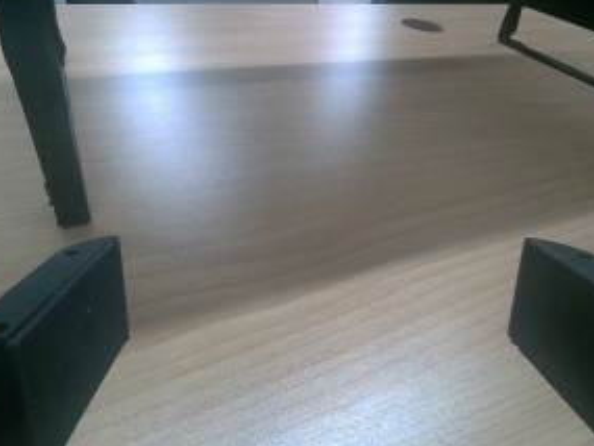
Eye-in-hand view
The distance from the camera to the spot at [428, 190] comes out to 27.3 cm.
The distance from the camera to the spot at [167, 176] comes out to 25.1 cm.
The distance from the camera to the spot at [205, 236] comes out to 21.6 cm.
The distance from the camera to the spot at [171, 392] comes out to 15.2 cm.
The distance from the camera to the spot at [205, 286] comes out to 19.1 cm.
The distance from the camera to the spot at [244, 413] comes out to 14.9 cm.
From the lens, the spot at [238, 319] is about 17.9 cm away.
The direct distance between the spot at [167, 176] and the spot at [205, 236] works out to 5.6 cm.
